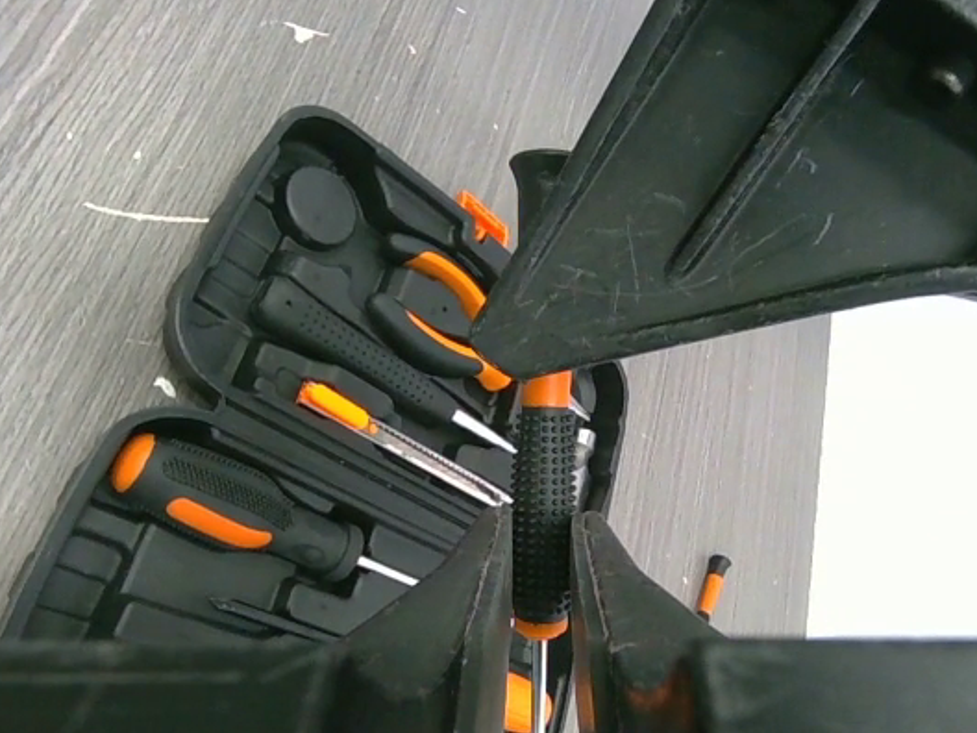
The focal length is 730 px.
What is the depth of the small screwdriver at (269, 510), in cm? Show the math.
True span ≈ 2.5 cm
Edge pixels: (253, 550), (280, 487)
Span in pixels = sqrt((280 - 253)^2 + (550 - 487)^2) = 69 px
Depth = focal length * true span / span in pixels = 730 * 2.5 / 69 = 26.4 cm
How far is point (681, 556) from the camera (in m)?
0.54
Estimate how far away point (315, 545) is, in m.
0.29
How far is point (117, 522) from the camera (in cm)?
25.5
